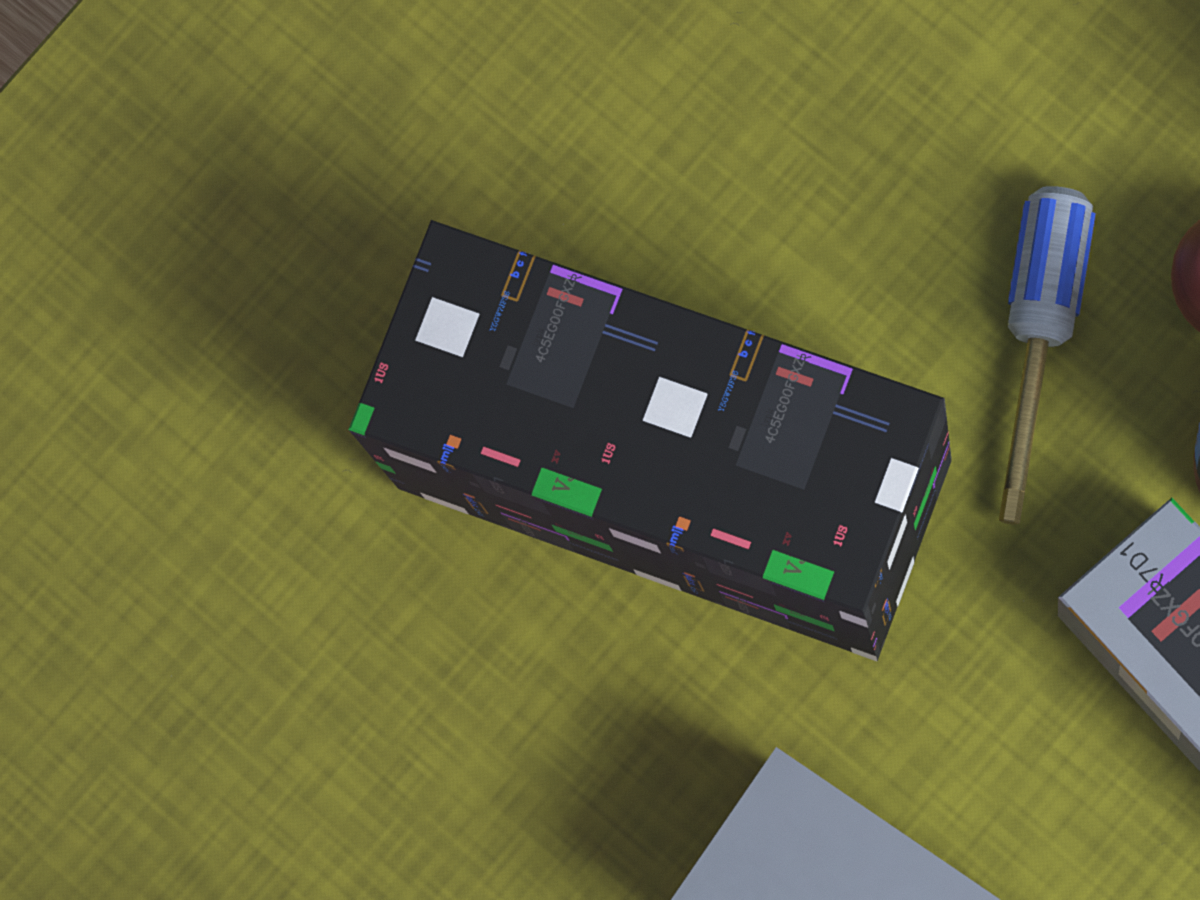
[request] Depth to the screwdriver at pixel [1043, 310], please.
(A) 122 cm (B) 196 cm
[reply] (A)
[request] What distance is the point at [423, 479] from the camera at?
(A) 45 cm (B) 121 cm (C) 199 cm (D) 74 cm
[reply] (B)
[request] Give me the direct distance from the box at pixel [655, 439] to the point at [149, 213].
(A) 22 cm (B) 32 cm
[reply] (A)
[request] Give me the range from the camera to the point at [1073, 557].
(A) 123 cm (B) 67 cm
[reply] (A)
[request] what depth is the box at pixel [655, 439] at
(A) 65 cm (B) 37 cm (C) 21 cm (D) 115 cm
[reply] (D)
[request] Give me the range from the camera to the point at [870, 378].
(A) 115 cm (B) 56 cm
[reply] (A)
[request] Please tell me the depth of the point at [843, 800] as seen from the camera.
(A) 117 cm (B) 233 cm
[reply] (A)
